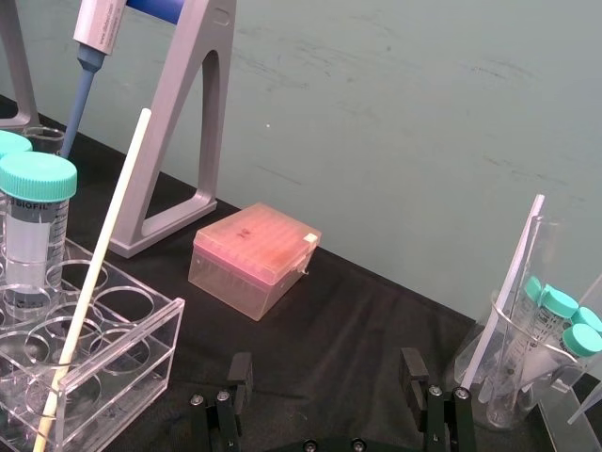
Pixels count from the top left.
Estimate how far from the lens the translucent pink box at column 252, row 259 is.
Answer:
12.5 in
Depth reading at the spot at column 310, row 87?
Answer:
27.6 in
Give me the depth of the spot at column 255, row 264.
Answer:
12.3 in
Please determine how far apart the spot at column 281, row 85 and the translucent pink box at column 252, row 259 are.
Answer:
19.9 in
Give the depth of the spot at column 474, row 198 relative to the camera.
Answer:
26.4 in
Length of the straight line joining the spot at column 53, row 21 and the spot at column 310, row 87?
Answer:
25.2 in
